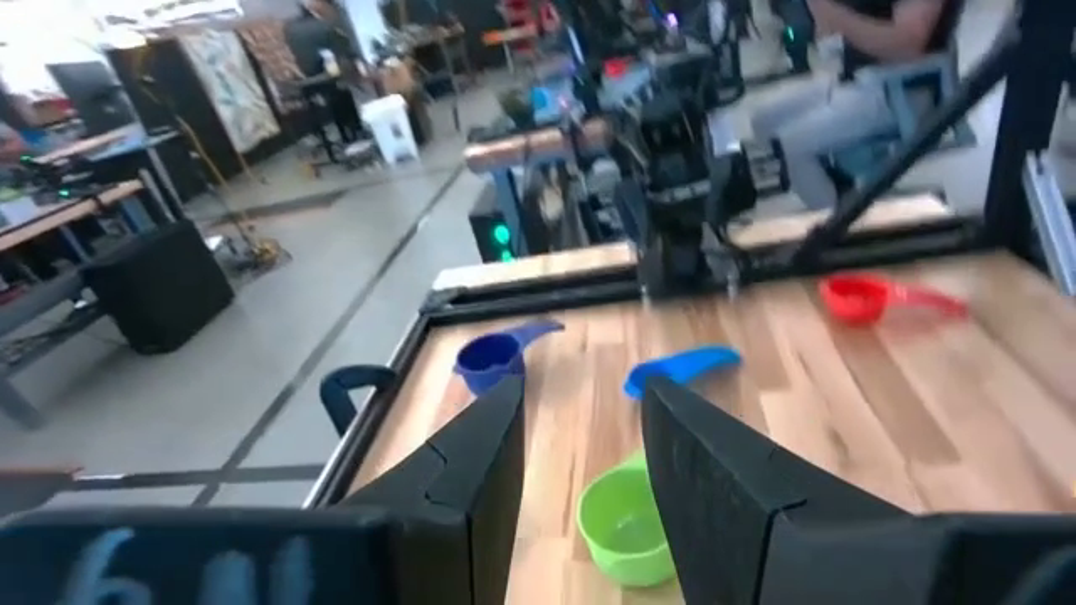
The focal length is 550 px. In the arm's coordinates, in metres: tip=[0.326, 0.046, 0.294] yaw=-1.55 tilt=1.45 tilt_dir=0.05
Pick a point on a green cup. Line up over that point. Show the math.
Green cup: at (622, 521)
Where the gripper would land: below the picture
Error right in the picture ≈ -0.022 m
Error up in the picture ≈ 0.216 m
Picture right, in the arm's axes = (cos(yaw), sin(yaw)) = (cos(-1.55), sin(-1.55)) = (0.021, -1.000)
Picture up, in the arm's axes = (-sin(yaw), cos(yaw)) = (1.000, 0.021)
Move = error right · picture right + error up · picture up = -0.022 · (0.021, -1.000) + 0.216 · (1.000, 0.021) = (0.216, 0.027) m
Goal = tip + move = (0.326, 0.046) + (0.216, 0.027) = (0.542, 0.073) m
Distance to move = √(0.216² + 0.027²) = 0.218 m
Lined up already (within 0.02 m)? 0.218 ≥ 0.02, so no
